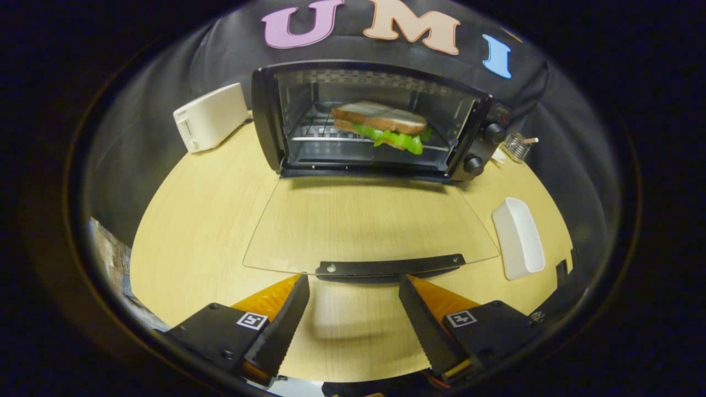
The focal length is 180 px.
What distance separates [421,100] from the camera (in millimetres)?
324

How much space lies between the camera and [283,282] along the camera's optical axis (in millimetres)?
121

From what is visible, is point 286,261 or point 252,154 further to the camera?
point 252,154

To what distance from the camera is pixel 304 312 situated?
0.474 ft

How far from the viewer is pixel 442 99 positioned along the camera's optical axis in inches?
9.49

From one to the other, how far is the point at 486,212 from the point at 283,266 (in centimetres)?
33.4

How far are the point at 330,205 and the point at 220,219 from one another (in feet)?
0.553

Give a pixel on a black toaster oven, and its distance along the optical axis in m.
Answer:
(268, 118), 0.171 m

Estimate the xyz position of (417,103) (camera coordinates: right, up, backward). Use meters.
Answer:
(0.144, 0.280, -0.348)

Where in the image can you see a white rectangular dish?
(518, 237)

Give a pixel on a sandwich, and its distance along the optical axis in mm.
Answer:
(381, 125), 208 mm

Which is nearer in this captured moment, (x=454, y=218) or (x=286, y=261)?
(x=286, y=261)

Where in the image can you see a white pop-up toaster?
(209,116)

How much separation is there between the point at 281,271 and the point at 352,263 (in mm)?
81

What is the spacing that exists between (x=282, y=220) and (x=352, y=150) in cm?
17.0

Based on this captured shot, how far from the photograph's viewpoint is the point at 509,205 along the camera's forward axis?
221 mm

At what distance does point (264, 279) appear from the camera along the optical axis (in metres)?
0.164

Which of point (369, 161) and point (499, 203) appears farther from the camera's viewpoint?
point (499, 203)

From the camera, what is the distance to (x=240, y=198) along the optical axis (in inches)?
9.49

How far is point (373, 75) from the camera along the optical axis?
20.5 centimetres

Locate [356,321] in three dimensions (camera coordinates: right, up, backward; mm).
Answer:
(-1, -131, -143)

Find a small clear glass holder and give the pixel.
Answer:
(516, 145)
